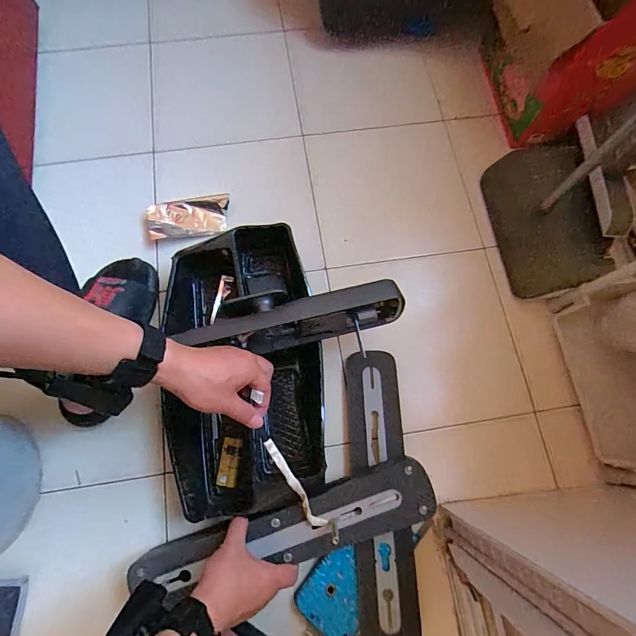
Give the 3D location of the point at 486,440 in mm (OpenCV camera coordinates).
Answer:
(270, 195, 577)

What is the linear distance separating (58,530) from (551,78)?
3.516 ft

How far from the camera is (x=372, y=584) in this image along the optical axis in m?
0.495

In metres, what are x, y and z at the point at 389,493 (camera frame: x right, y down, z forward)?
(0.093, 0.227, 0.466)

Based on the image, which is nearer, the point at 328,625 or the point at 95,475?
the point at 328,625

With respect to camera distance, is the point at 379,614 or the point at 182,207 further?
the point at 182,207

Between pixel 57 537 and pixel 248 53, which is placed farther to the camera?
pixel 248 53

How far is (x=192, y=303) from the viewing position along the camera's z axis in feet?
2.009

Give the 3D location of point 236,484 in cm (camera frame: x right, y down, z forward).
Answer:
(-12.0, 24.5, 53.1)

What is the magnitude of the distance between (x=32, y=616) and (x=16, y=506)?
0.144 m

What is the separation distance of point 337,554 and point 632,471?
43.4 cm

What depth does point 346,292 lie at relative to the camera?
483 millimetres

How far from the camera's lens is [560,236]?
0.609 metres

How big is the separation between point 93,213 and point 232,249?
19.58 inches

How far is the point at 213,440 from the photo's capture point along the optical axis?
1.806 feet

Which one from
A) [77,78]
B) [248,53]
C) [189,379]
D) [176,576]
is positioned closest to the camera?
[189,379]

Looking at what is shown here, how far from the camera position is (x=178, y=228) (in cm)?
63.1

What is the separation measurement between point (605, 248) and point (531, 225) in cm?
11.5

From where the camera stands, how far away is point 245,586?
15.45 inches

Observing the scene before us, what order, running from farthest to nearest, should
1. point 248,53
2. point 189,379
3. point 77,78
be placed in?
point 77,78, point 248,53, point 189,379

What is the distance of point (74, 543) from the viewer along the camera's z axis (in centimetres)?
51.6

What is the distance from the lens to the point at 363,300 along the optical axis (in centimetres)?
47.6

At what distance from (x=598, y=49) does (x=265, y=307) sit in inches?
25.07
